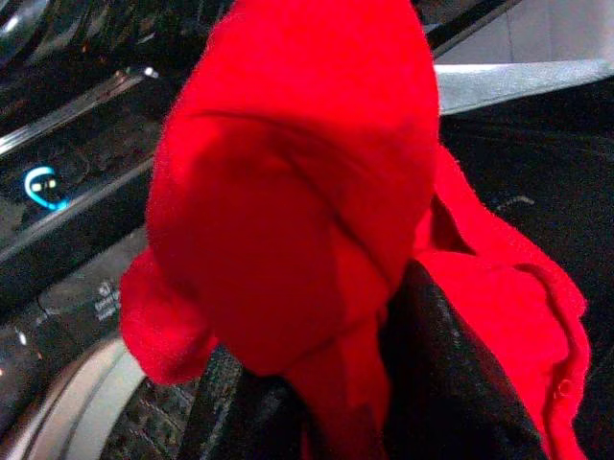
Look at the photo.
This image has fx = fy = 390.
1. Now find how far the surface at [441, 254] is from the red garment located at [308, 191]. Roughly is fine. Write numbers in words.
six centimetres
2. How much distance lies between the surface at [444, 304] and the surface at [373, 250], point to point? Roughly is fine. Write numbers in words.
two centimetres
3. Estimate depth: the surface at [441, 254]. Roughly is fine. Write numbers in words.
ten centimetres
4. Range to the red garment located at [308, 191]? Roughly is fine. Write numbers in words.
six centimetres
